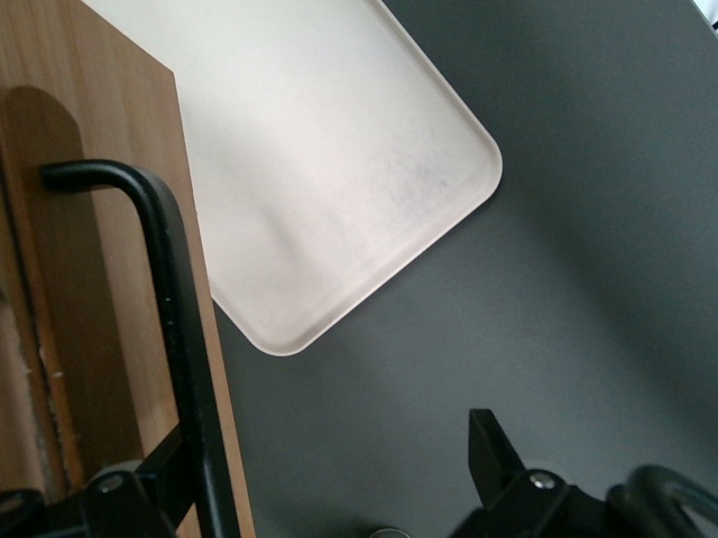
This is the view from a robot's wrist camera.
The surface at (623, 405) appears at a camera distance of 38.7 centimetres.
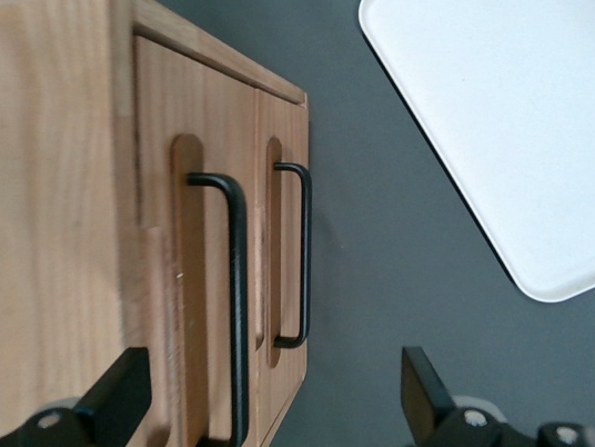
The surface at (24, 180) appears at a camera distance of 19.7 centimetres.
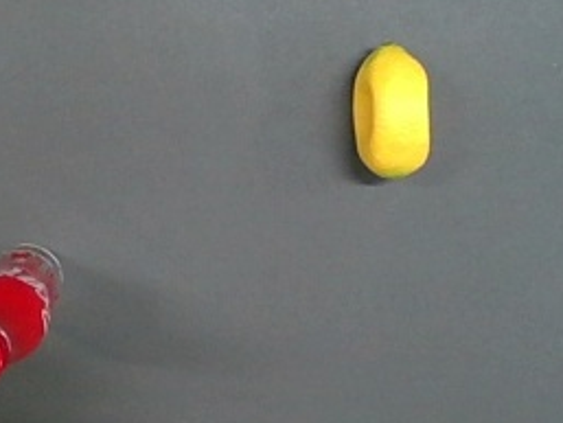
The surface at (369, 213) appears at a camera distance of 61.5 centimetres.
